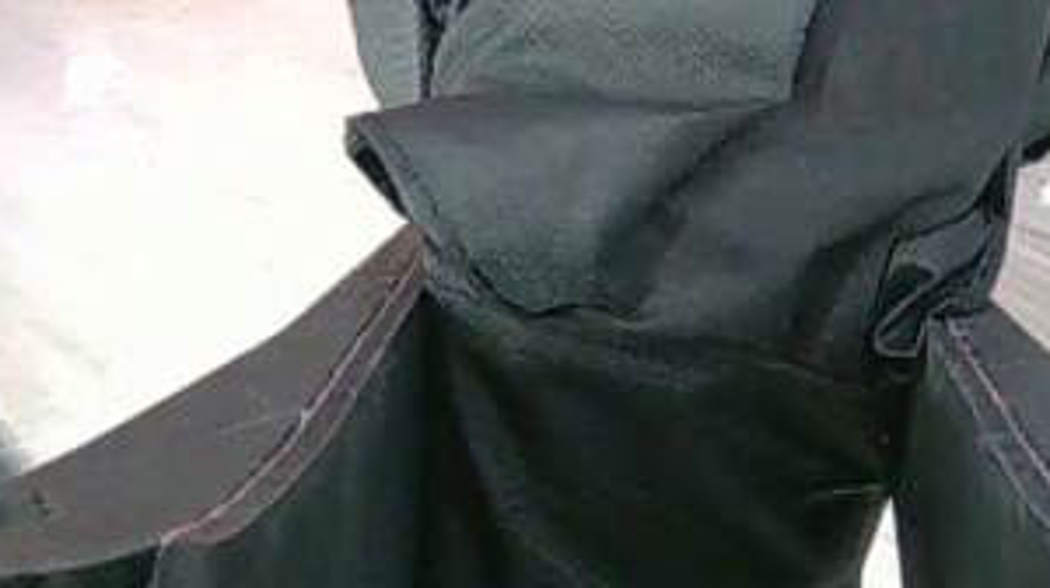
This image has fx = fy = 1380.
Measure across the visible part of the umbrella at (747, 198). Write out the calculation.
Physical span ~ 5.5 cm
Edge pixels: (376, 182), (1009, 210)
Apparent span = sqrt((1009 - 376)**2 + (210 - 182)**2) = 634 px
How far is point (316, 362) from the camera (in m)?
0.106
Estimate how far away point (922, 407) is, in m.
0.116
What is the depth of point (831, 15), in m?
0.109
